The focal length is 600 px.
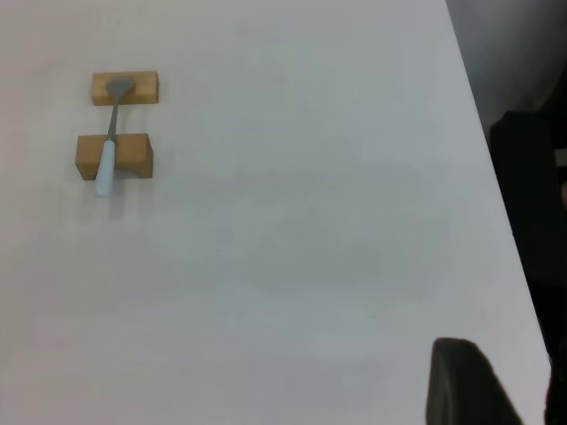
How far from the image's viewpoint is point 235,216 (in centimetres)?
53.1

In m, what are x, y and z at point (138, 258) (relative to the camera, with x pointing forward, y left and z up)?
(0.507, 0.122, -0.038)

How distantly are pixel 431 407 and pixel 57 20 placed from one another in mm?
623

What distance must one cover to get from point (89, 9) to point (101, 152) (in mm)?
208

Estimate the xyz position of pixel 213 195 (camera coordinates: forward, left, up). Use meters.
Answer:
(0.541, 0.063, 0.015)

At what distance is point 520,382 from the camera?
475 millimetres

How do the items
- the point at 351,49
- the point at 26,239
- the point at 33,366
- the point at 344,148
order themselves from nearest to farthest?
1. the point at 33,366
2. the point at 26,239
3. the point at 344,148
4. the point at 351,49

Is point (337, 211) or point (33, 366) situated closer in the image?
point (33, 366)

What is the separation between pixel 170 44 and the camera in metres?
0.625

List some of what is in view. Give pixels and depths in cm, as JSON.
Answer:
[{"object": "blue spoon", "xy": [108, 152], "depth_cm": 50.7}]

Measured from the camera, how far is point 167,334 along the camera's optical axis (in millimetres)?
476

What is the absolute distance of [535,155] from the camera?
736mm

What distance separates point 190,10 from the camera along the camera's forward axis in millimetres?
651

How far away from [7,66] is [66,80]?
2.44 inches

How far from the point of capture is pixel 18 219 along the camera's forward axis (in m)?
0.517

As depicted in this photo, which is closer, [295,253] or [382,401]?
[382,401]

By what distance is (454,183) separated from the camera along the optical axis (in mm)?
562

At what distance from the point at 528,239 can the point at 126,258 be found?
43.5 cm
